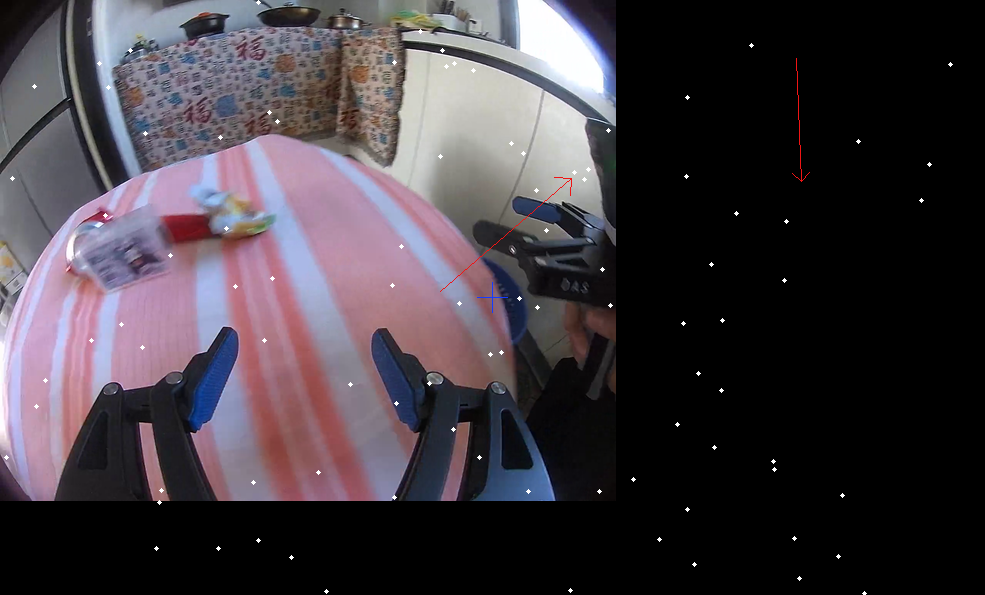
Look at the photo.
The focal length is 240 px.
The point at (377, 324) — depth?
0.156 metres.
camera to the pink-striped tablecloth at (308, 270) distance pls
0.191 metres.
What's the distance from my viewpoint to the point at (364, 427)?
0.110 metres.
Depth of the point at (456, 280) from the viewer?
0.174 metres.
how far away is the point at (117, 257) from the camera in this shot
0.151 metres.
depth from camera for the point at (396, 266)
0.188 metres.
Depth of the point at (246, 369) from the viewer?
0.137 metres.
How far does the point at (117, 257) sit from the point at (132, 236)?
0.026 metres.
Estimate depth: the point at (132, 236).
0.150 metres.
